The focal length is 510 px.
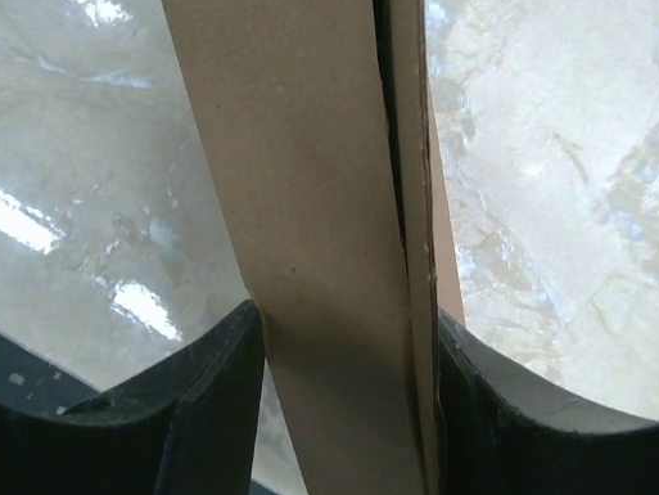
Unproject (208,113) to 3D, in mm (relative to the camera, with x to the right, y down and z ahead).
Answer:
(-26, -29, 110)

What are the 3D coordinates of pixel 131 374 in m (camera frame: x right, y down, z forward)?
(-0.090, 0.058, 0.231)

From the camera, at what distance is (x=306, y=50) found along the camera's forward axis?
95mm

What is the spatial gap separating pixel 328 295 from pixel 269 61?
0.054 m

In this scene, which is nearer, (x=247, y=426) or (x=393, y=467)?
(x=247, y=426)

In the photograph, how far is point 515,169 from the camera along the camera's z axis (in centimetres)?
26.5

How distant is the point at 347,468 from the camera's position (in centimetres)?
14.1

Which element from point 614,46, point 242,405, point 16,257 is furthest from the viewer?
point 614,46

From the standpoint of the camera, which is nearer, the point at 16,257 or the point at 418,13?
the point at 418,13

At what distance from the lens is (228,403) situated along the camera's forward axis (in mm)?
94

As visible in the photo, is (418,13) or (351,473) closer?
(418,13)

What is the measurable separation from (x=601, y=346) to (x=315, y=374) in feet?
0.729

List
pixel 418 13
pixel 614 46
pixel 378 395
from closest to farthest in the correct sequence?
pixel 418 13, pixel 378 395, pixel 614 46

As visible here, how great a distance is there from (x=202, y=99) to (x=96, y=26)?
145 millimetres

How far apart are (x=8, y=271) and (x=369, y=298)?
0.581 ft

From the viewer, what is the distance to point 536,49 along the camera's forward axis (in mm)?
263

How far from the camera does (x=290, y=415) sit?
144 mm

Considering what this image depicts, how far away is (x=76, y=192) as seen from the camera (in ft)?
0.725

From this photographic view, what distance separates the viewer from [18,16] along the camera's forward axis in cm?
21.1

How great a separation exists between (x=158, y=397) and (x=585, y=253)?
26.3cm

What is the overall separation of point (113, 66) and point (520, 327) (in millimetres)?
238

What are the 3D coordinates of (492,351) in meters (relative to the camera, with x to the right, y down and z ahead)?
(0.033, 0.021, 0.100)

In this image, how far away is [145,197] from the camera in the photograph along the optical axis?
0.745 feet
